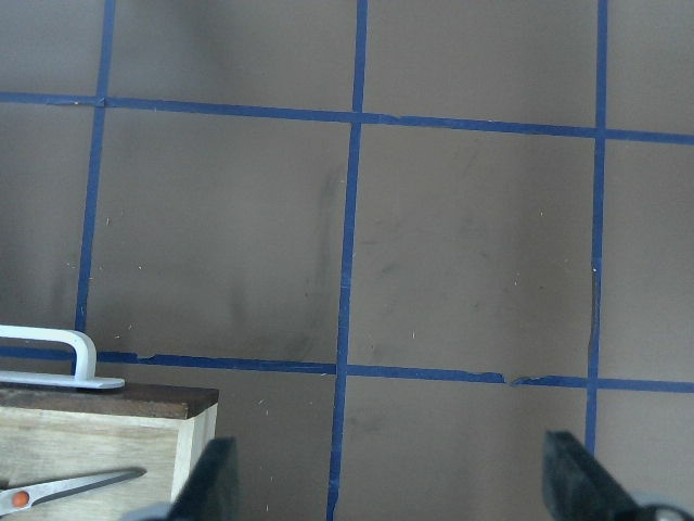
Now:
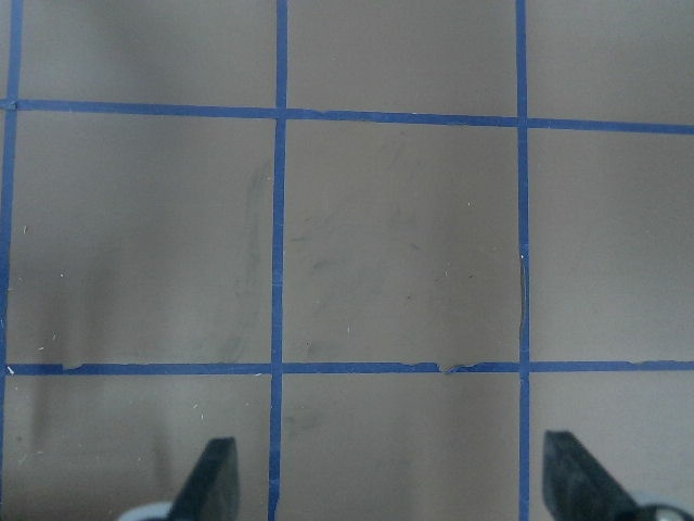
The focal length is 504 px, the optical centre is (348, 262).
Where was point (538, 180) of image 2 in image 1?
[614, 193]
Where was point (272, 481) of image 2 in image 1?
[332, 481]
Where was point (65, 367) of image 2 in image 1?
[139, 356]
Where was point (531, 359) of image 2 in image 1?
[600, 376]
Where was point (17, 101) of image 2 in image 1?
[106, 98]
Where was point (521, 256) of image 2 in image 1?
[593, 270]
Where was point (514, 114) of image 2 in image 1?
[592, 124]
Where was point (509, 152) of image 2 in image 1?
[585, 163]
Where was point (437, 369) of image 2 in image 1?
[502, 380]
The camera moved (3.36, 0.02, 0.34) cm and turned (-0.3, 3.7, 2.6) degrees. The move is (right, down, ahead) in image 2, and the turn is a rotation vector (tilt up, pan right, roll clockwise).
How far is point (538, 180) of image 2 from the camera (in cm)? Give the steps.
Same point in image 1: (614, 193)
Lens distortion: small
With the camera's turn undone = (614, 193) rotated by (0.3, -3.7, -2.6) degrees = (571, 182)
Parallax in x = 571 - 538 = 33 px
Pixels from centre = 571 - 348 = 223 px
Depth = (focal length * move right - pixels from centre * move ahead) / parallax = (504 * 3.36 - 223 * 0.34) / 33 = (1693.44 - 75.82) / 33 = 1617.62 / 33 = 49.0 cm
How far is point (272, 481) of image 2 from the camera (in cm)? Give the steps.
Same point in image 1: (332, 481)
Lens distortion: small
With the camera's turn undone = (332, 481) rotated by (0.3, -3.7, -2.6) degrees = (309, 480)
Parallax in x = 309 - 272 = 37 px
Pixels from centre = 309 - 348 = -39 px
Depth = (focal length * move right - pixels from centre * move ahead) / parallax = (504 * 3.36 - (-39) * 0.34) / 37 = (1693.44 - (-13.26)) / 37 = 1706.7 / 37 = 46.1 cm
